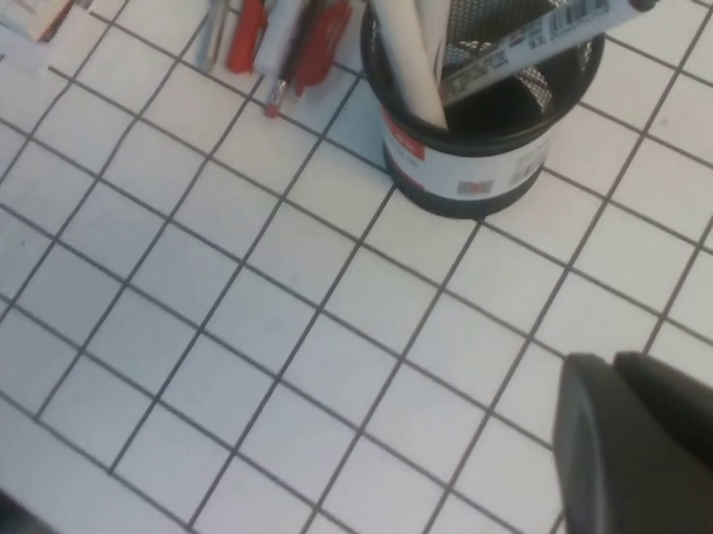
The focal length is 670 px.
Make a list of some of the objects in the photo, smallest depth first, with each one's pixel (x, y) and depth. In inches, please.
- white marker: [576, 22]; 9.1 in
- white marker: [399, 23]; 9.9 in
- black mesh pen holder: [496, 144]; 10.1 in
- white marker: [270, 58]; 14.4 in
- red pen: [253, 20]; 14.6 in
- gray pen: [212, 35]; 14.8 in

